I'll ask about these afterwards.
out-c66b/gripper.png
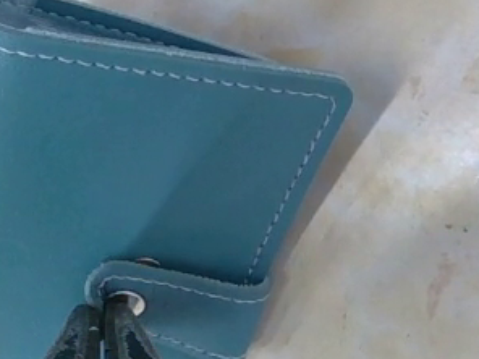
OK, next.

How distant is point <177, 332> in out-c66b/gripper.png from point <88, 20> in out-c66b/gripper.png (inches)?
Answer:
2.7 in
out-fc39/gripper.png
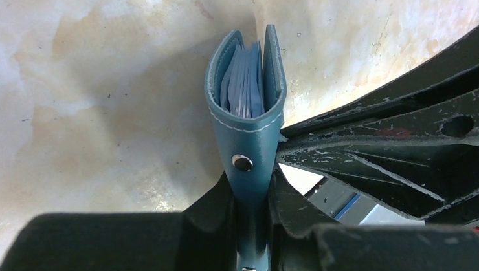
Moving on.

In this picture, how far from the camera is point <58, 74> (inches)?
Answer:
3.9 in
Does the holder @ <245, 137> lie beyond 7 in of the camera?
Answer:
No
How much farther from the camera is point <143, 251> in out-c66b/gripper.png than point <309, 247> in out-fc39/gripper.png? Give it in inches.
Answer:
3.8 in
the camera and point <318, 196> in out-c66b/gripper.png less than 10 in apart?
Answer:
Yes
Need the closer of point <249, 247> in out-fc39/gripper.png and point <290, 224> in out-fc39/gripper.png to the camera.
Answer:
Point <290, 224> in out-fc39/gripper.png
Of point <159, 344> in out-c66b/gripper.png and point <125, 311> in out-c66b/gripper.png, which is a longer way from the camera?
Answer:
Point <159, 344> in out-c66b/gripper.png
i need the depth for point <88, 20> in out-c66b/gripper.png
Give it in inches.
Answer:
5.4 in
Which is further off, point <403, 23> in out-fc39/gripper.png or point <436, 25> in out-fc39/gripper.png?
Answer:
Point <436, 25> in out-fc39/gripper.png
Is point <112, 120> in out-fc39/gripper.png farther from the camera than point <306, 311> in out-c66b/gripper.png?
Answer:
No
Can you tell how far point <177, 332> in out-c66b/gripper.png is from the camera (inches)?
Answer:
5.9 in
